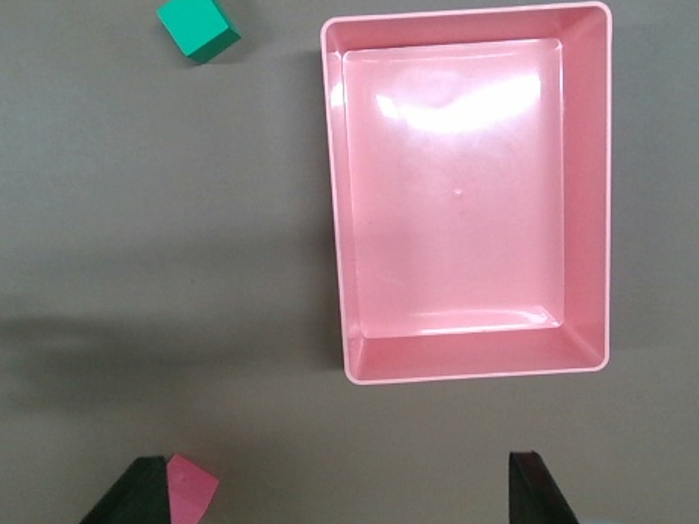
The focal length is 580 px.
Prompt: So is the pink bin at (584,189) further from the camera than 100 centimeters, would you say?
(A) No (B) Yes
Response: A

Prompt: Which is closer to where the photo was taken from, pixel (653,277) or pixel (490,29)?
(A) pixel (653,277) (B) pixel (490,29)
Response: B

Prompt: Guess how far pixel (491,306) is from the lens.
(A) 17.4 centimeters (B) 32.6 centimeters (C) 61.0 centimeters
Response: C

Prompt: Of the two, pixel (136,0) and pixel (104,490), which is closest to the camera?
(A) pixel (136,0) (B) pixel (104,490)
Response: A

